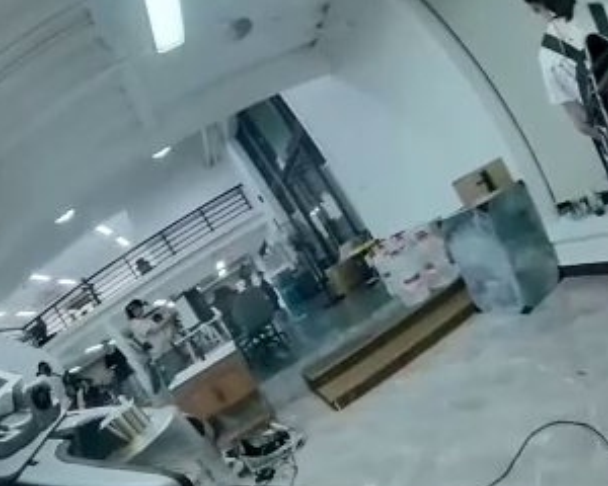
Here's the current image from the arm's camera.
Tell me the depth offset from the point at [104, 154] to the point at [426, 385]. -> Something like -0.80 metres.
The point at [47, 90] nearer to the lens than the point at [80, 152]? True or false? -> True
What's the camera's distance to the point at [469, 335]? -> Roughly 2.20 metres from the viewpoint.
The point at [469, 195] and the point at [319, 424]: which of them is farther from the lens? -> Probably the point at [469, 195].
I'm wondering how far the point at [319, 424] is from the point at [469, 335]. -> Around 1.34 metres.
